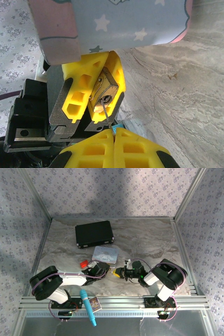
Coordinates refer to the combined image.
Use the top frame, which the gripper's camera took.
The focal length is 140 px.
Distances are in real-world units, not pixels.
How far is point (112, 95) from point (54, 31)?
6.4 centimetres

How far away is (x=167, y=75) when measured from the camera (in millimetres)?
115

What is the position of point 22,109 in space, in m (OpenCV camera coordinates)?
(-0.079, 0.023, 0.120)

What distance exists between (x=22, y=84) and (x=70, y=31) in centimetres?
68.8

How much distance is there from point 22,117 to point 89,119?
5.8cm

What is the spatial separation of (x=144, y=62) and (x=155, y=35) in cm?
8.0

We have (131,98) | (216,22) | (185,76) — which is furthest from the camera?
(131,98)

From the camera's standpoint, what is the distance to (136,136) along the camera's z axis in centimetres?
7.8

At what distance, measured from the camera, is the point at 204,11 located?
0.231ft

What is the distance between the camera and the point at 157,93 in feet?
0.46

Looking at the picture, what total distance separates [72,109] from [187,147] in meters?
0.10

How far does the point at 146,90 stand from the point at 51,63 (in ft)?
0.40

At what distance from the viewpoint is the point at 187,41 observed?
3.38 inches

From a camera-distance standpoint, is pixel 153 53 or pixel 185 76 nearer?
pixel 185 76

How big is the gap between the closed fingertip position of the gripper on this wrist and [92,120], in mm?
35

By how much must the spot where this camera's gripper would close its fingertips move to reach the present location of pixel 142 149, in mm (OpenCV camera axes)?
(14, -3, -24)

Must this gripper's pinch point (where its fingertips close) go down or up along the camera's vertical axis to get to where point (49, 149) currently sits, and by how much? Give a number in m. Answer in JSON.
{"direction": "down", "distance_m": 0.031}

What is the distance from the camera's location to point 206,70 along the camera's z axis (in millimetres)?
79

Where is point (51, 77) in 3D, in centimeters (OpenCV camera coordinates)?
(-5.3, -0.6, 11.9)

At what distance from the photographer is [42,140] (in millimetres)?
119

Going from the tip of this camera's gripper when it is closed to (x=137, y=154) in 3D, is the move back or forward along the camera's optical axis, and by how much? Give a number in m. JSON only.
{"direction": "back", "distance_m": 0.032}

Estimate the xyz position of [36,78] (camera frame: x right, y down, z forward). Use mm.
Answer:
(-98, -7, 176)

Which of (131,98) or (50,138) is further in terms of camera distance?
(131,98)

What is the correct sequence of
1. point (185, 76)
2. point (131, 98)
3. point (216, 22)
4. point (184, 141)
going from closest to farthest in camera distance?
1. point (216, 22)
2. point (185, 76)
3. point (184, 141)
4. point (131, 98)

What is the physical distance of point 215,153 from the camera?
0.290 feet

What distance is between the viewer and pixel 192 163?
113 millimetres

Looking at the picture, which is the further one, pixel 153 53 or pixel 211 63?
pixel 153 53
